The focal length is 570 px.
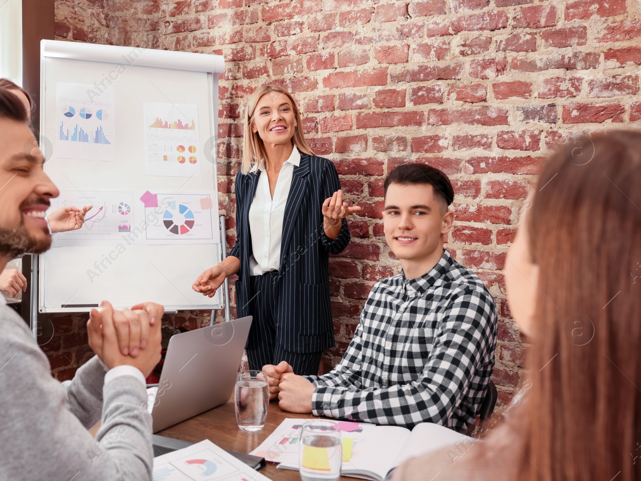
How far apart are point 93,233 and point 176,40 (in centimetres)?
144

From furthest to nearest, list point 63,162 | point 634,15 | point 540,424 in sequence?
point 63,162 → point 634,15 → point 540,424

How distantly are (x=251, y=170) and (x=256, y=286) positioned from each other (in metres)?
0.56

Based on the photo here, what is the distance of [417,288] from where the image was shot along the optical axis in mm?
1728

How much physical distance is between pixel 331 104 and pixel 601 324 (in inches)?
94.8

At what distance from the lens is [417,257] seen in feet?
5.76

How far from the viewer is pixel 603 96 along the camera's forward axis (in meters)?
2.13

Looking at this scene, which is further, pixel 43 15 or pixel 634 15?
pixel 43 15

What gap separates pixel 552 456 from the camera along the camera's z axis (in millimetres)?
528

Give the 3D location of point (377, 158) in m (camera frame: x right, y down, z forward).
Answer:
(0.27, -0.39, 2.65)

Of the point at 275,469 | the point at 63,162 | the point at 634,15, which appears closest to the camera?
the point at 275,469

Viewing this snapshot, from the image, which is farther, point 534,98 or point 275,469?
point 534,98

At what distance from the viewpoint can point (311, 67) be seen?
2.85 metres

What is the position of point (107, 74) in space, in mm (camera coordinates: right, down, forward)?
(-1000, -780, 2632)

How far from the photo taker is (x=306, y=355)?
2.54m

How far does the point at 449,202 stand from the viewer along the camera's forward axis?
1.87 m

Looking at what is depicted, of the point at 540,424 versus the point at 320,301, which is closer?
the point at 540,424

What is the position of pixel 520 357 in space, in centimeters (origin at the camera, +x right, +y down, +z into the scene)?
(81, 48, 232)

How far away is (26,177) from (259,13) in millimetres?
2391

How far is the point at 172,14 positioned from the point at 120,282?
175cm

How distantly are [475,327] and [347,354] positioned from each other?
477 millimetres

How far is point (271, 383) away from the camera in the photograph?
1.48 metres

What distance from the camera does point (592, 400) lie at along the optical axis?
52cm
